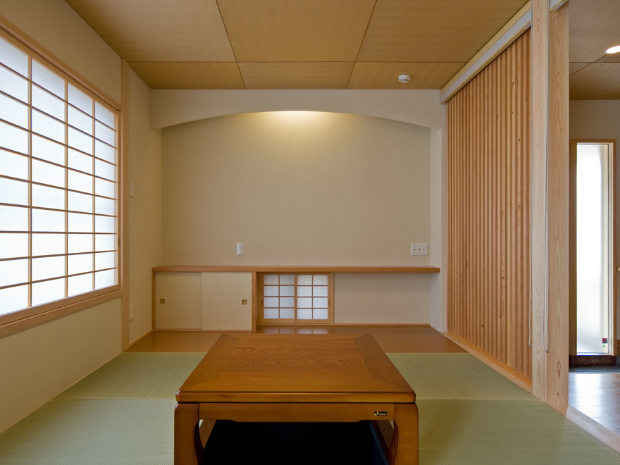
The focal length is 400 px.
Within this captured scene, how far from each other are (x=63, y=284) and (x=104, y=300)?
50 cm

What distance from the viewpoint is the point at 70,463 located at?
5.59ft

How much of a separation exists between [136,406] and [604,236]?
14.2 ft

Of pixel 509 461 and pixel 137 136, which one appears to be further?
pixel 137 136

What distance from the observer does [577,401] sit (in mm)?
2612

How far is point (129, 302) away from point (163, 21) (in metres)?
2.32

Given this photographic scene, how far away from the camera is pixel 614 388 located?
9.30 feet

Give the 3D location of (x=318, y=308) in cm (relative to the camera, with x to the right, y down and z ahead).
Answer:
(9, 86, 447)

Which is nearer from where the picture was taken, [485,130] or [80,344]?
[80,344]

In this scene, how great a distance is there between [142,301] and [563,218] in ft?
11.7

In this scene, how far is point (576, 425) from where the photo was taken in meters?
2.15

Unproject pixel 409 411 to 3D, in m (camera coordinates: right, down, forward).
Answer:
(0.37, 0.67, 1.50)

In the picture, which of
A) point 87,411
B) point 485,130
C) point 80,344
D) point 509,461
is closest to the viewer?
point 509,461

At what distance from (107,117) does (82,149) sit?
506 millimetres

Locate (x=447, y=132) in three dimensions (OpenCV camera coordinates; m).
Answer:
(1.42, -1.03, 4.17)

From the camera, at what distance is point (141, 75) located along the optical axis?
3748 millimetres

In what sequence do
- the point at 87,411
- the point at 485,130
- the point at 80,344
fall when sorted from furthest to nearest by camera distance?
1. the point at 485,130
2. the point at 80,344
3. the point at 87,411

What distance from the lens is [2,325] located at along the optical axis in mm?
1983

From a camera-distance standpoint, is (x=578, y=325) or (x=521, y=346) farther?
(x=578, y=325)

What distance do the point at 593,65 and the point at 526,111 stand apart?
1273 mm

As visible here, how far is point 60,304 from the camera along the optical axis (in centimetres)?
249

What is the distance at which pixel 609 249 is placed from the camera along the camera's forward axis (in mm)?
3967

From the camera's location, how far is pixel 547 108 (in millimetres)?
2418
